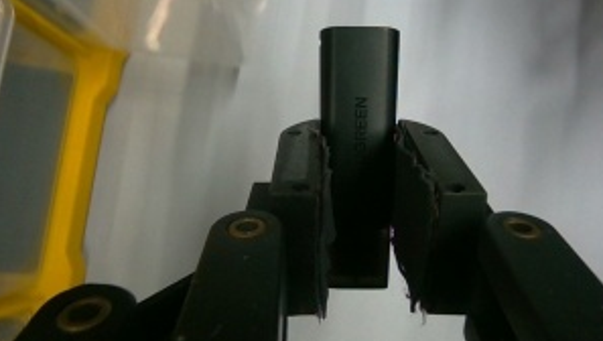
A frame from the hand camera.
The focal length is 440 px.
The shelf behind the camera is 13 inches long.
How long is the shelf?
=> The shelf is 13 inches long.
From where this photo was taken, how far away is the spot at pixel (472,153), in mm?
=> about 239 mm
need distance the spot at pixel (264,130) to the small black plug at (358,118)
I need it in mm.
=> about 157 mm
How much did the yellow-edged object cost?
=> I can't tell its cost from the photo.
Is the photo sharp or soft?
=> The photo looks rather soft and grainy.
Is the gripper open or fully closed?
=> The gripper is partly open, with its jaws on either side of a dark object.
